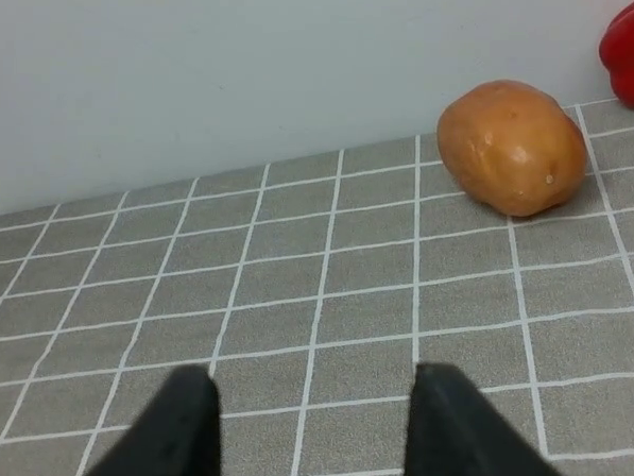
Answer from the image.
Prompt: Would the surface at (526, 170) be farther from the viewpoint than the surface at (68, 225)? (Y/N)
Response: N

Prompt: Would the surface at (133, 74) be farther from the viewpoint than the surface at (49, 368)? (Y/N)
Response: Y

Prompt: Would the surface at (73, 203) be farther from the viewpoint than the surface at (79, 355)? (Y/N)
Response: Y

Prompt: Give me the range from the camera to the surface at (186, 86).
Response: 23 inches

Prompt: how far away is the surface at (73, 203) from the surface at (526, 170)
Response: 12 inches

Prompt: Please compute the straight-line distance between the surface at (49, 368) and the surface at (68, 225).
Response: 6 inches

